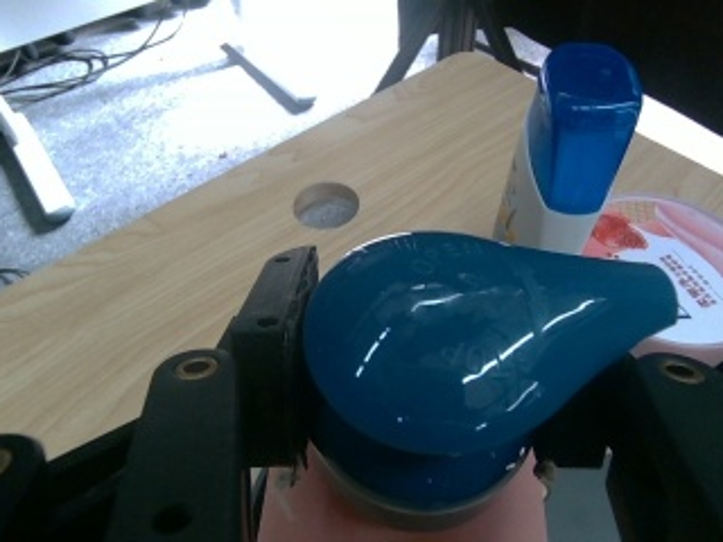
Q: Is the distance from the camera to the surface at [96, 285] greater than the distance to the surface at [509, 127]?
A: nope
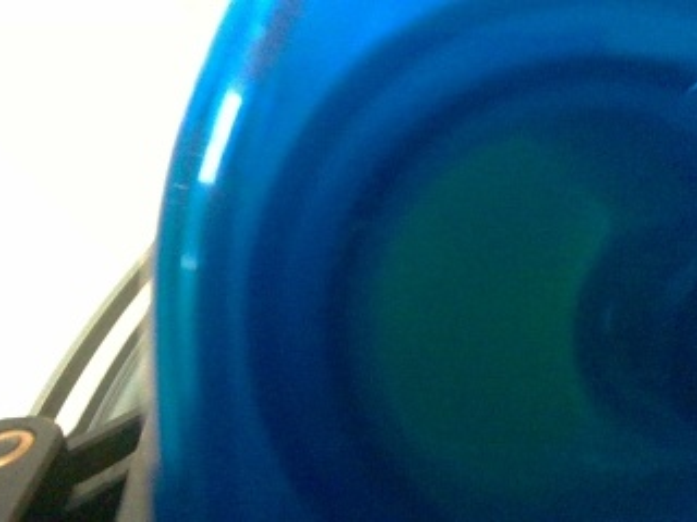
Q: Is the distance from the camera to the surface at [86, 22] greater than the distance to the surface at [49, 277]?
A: yep
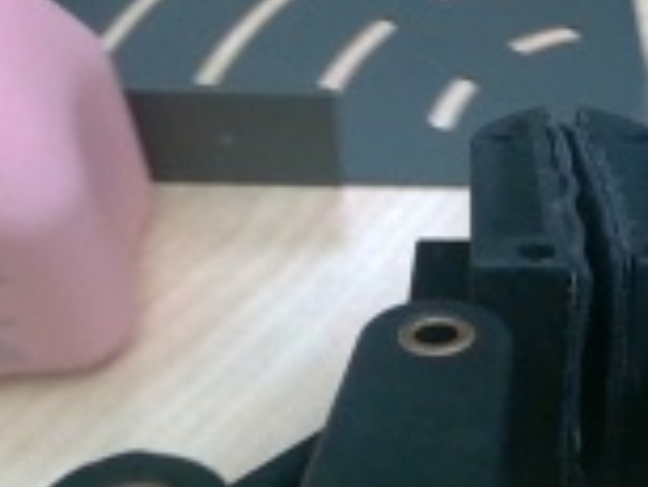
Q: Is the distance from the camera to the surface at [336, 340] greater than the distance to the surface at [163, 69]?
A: nope
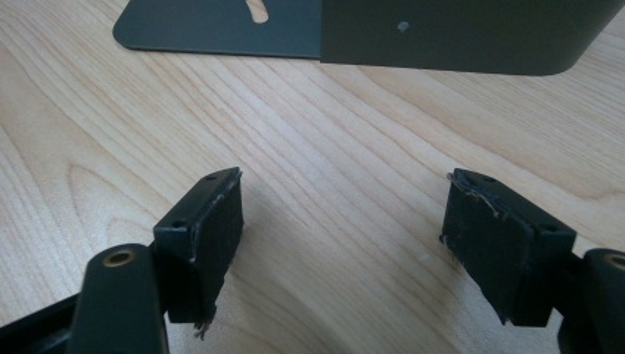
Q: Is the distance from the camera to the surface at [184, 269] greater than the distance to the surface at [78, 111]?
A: nope
